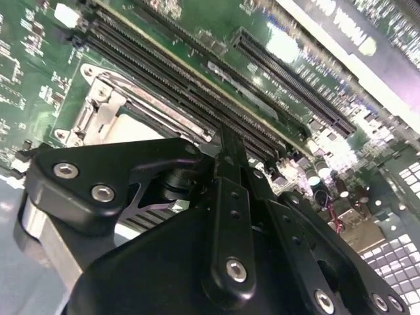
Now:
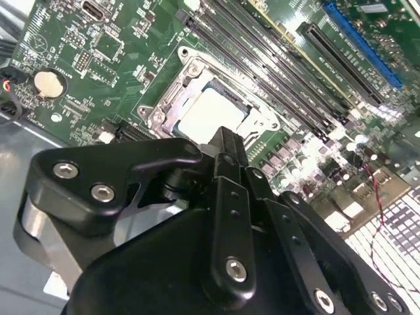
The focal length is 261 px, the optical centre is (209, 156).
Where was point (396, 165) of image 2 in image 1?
[377, 202]
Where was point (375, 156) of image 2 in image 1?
[345, 193]
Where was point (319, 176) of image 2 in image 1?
hidden
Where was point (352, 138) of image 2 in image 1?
[316, 170]
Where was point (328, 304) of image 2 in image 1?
on the gripper
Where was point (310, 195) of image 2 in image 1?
hidden
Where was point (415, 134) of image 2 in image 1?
[400, 172]
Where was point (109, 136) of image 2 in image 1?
[24, 164]
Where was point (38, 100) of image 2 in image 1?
out of view
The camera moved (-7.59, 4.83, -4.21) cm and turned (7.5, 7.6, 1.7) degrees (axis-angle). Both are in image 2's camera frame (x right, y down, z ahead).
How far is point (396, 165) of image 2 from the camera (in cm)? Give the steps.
Match in image 1: (377, 202)
Lens distortion: small
Corrected for the turn = (377, 202) rotated by (-7.5, -7.6, -1.7) degrees = (337, 229)
Disparity in y = 229 - 165 = 64 px
Pixels from centre = 229 - 156 = 73 px
Depth = (focal length * move down - pixels from centre * move ahead) / disparity = (261 * 4.83 - 73 * (-4.21)) / 64 = (1260.63 - (-307.33)) / 64 = 1567.96 / 64 = 24.5 cm
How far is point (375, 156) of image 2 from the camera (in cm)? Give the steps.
Match in image 1: (345, 193)
Lens distortion: small
Corrected for the turn = (345, 193) rotated by (-7.5, -7.6, -1.7) degrees = (308, 222)
Disparity in x = 308 - 375 = -67 px
Pixels from centre = 308 - 209 = 99 px
Depth = (focal length * move right - pixels from centre * move ahead) / disparity = (261 * (-7.59) - 99 * (-4.21)) / (-67) = (-1980.99 - (-416.79)) / (-67) = -1564.2 / (-67) = 23.3 cm
